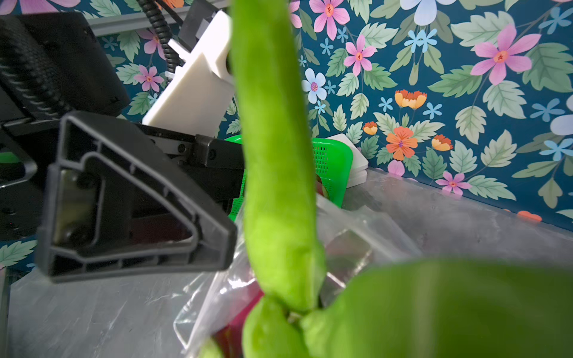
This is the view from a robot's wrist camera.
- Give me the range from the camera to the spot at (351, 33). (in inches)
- ~17.0in
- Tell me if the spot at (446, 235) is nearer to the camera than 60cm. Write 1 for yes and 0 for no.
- 1
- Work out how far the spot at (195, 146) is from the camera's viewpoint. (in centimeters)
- ~13.7cm
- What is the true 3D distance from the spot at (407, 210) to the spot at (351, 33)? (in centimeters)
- ~37.5cm
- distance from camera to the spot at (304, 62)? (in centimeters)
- ~53.9cm
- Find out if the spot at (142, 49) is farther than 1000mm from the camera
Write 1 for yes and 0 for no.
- 0
